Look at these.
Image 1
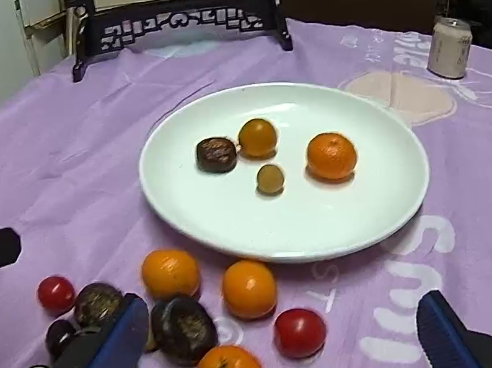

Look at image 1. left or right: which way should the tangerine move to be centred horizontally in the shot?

Left

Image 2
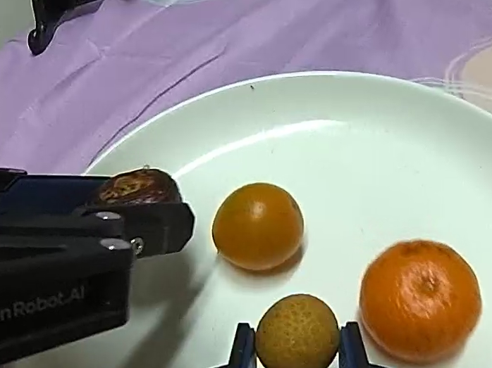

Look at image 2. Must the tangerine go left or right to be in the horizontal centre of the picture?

Left

